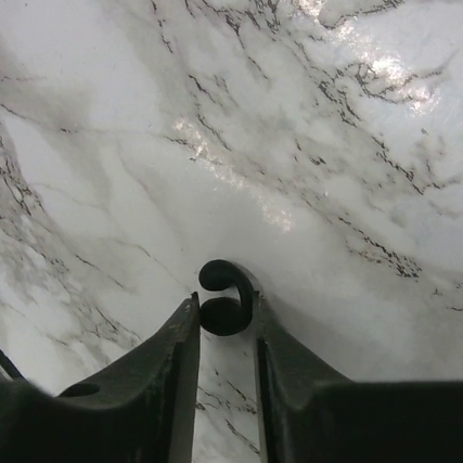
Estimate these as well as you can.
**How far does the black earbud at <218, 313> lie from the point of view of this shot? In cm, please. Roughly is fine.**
16 centimetres.

